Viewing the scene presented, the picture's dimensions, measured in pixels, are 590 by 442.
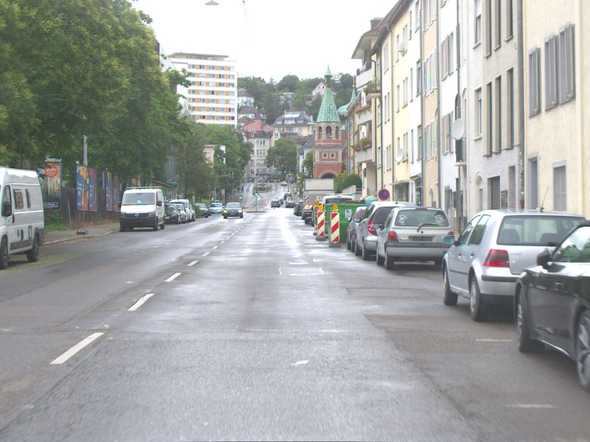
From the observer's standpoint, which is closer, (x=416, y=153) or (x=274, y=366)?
(x=274, y=366)

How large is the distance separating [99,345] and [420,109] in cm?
5760

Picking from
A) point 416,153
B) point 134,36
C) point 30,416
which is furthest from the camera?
point 416,153

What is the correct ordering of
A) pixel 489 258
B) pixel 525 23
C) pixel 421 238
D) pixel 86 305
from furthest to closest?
pixel 525 23, pixel 421 238, pixel 86 305, pixel 489 258

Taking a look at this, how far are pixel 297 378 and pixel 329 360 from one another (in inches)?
49.0

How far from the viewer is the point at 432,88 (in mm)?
64350

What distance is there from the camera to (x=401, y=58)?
77264mm

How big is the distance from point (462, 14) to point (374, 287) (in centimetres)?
3297

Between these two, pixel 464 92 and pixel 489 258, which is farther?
pixel 464 92

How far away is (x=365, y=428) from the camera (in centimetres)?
862

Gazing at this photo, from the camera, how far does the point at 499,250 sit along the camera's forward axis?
1564 centimetres

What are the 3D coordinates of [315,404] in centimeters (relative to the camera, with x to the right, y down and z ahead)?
(15, 137, 952)

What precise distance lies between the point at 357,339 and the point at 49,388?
435 cm

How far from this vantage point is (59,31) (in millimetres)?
34863

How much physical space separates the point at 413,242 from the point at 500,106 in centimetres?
1497

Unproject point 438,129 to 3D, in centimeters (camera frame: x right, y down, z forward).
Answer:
(702, -446, 6189)

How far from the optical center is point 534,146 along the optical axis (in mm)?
36350

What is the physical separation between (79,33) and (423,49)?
31.4 metres

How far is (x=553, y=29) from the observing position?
34169mm

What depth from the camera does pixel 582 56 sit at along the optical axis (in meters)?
30.4

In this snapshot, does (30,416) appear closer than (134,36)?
Yes

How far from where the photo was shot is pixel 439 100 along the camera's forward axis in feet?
201

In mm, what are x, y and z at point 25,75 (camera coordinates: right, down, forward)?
(-7431, -3999, 34738)
